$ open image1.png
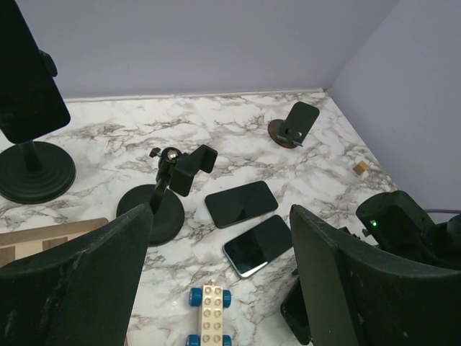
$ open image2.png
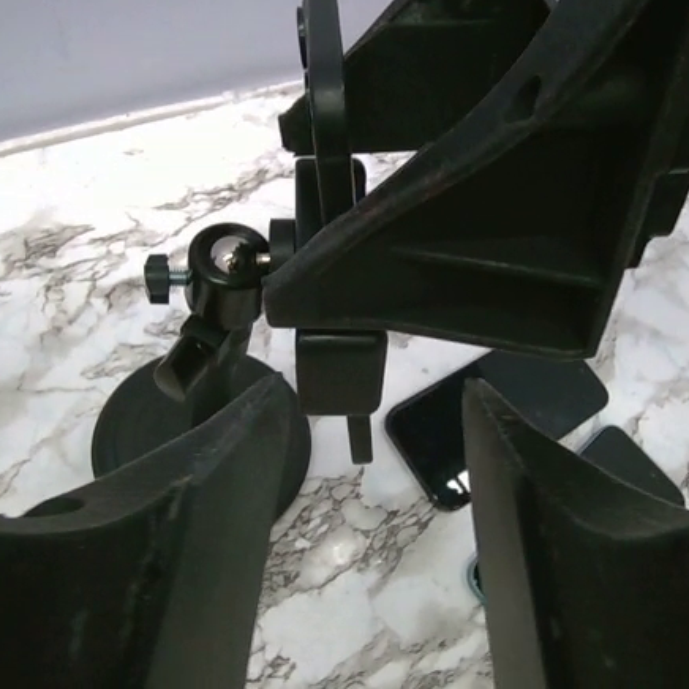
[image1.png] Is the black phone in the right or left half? left
